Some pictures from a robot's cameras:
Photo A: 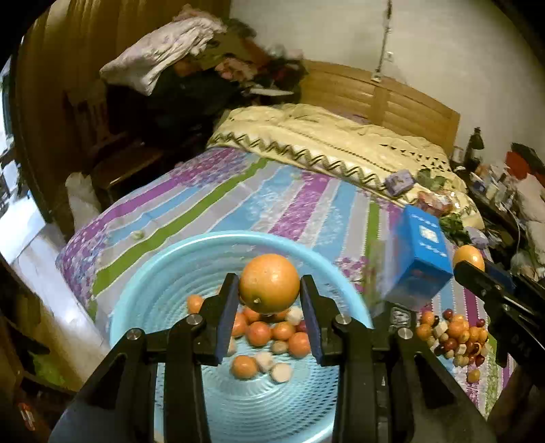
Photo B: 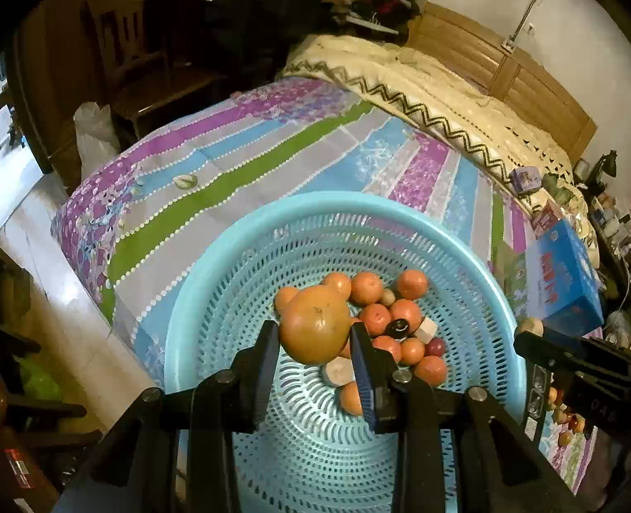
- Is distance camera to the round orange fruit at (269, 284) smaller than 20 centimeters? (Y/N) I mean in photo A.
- Y
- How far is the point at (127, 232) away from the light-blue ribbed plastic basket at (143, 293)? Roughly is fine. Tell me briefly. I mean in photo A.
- Best guess: 27 centimeters.
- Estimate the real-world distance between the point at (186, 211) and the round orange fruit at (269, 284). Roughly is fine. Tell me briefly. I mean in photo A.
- About 49 centimeters, straight-line.
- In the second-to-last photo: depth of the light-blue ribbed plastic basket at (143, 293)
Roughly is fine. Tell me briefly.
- Looks like 26 centimeters.
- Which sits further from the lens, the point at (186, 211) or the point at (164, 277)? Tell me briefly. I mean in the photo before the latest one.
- The farther one is the point at (186, 211).
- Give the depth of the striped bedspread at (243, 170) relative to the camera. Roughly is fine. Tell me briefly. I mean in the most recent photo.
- It's 40 centimeters away.
